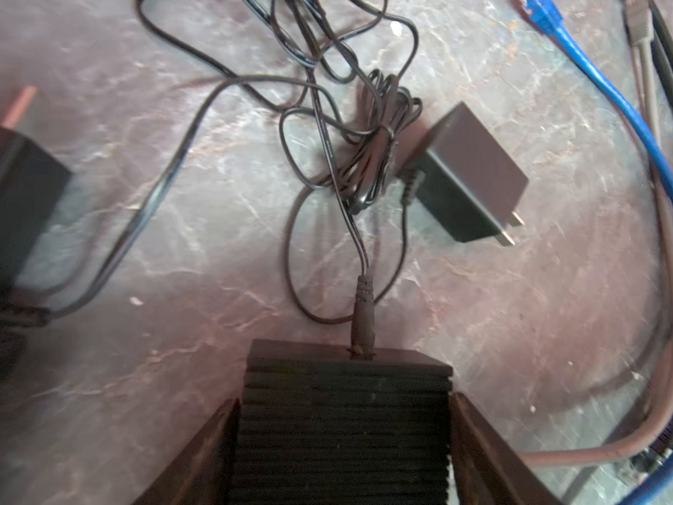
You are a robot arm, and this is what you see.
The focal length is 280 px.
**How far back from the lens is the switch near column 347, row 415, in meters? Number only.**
0.079

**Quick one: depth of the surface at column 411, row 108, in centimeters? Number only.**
13.8

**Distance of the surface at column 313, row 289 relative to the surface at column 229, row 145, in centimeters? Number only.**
6.4

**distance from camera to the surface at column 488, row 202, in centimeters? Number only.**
12.3

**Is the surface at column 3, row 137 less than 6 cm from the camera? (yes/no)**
no

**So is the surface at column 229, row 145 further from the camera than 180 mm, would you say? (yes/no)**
no

